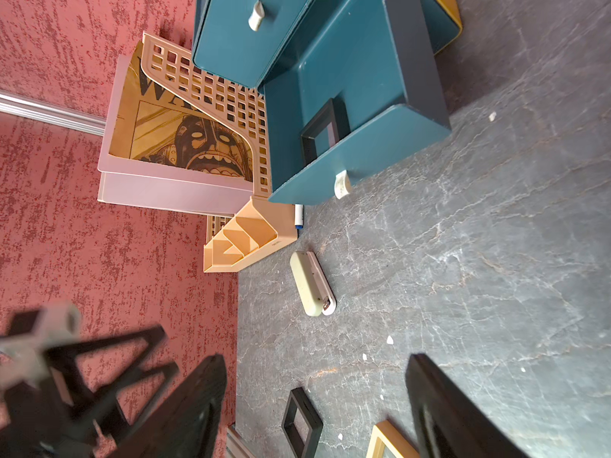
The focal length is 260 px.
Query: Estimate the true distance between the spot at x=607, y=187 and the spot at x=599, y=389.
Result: about 126mm
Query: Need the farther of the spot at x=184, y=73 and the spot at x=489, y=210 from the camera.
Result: the spot at x=184, y=73
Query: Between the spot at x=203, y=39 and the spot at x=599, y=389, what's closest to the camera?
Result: the spot at x=599, y=389
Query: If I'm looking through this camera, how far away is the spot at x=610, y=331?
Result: about 164mm
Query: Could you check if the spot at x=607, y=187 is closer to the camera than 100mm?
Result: nope
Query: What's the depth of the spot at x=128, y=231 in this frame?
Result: about 683mm
